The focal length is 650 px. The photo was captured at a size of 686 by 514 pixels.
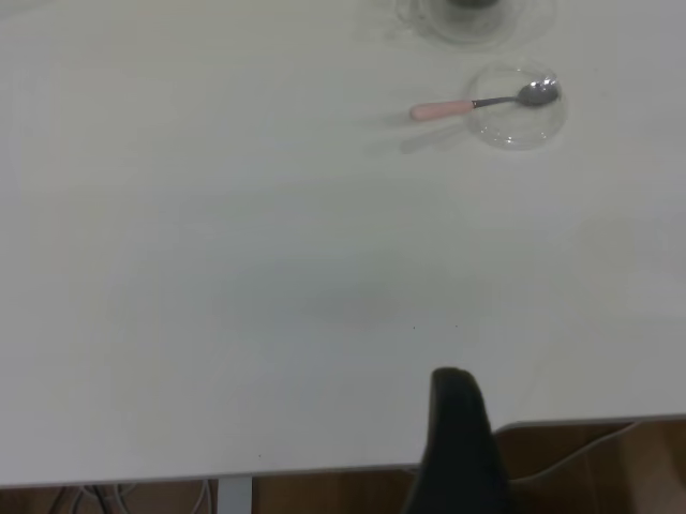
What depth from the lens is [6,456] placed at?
0.454 m

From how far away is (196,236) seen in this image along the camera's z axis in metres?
0.525

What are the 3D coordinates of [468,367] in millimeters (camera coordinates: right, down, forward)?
(86, 75, 478)

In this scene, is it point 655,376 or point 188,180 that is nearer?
point 655,376

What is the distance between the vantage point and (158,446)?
457mm

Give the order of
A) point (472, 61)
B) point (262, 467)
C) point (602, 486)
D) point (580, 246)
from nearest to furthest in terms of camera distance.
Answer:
point (262, 467) → point (580, 246) → point (472, 61) → point (602, 486)

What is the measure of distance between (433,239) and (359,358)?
0.376ft

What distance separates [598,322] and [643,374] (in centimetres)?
4.7

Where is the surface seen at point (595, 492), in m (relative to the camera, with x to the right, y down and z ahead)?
(0.503, 0.468, 1.362)

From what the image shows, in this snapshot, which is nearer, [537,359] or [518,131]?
[537,359]

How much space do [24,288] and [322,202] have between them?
23.8 cm

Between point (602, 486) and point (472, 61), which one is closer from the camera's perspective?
point (472, 61)

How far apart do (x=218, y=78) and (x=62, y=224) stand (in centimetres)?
18.6

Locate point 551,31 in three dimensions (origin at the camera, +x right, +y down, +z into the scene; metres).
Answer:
(0.186, -0.216, 0.612)

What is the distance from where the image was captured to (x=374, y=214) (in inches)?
20.95

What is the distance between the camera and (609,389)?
47.0 cm

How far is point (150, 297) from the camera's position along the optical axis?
503 millimetres

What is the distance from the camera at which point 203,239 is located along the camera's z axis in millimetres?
523

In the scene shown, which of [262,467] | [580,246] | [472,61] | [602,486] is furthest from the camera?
[602,486]

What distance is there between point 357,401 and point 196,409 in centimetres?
11.4

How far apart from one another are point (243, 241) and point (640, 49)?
1.305ft

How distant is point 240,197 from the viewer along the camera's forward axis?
54.0 centimetres

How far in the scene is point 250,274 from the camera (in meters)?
0.510
